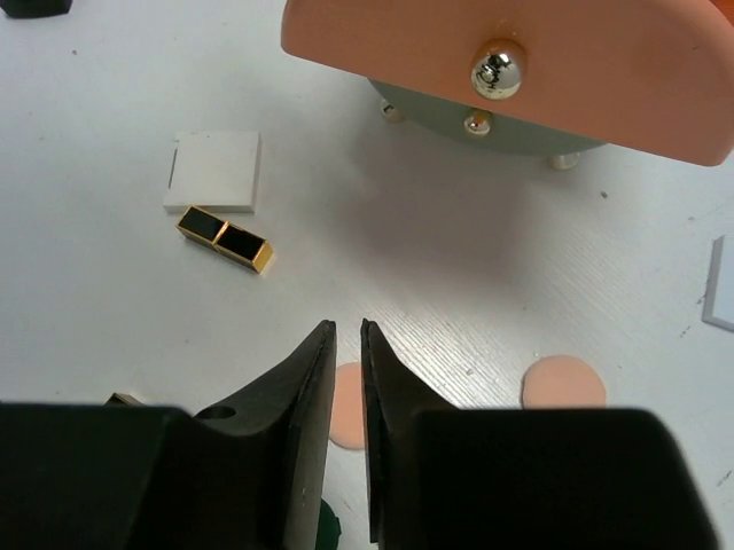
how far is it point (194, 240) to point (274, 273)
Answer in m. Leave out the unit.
0.07
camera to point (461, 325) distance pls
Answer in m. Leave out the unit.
0.35
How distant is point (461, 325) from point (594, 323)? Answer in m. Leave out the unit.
0.10
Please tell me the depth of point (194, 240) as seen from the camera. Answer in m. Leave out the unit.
0.37
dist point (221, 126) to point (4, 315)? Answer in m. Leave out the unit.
0.24
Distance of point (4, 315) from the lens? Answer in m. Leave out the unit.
0.36
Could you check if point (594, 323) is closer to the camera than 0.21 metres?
no
